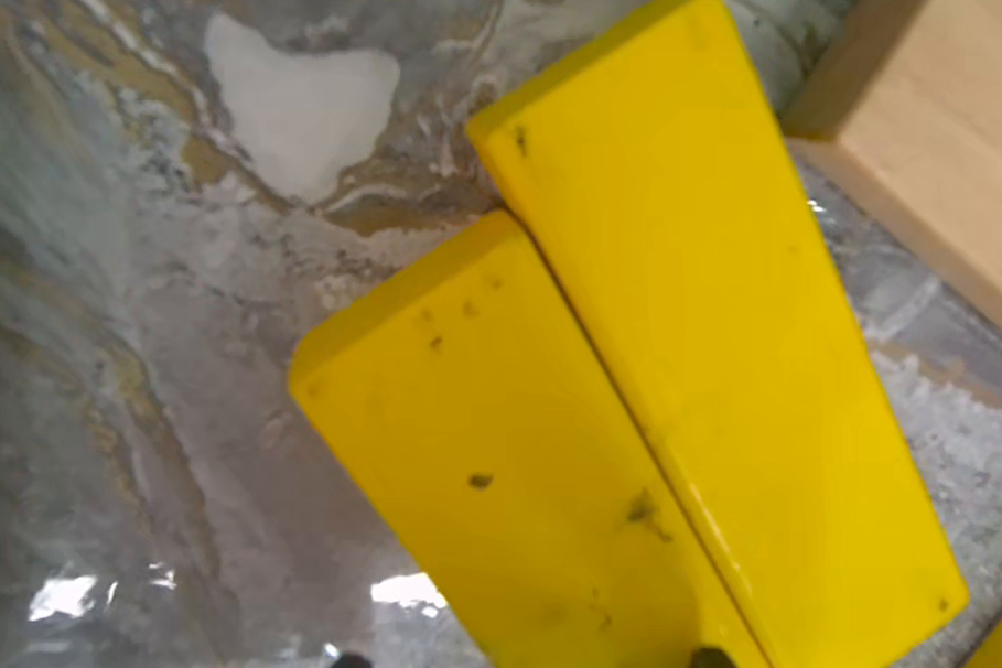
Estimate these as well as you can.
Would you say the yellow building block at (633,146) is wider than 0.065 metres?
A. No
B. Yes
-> A.
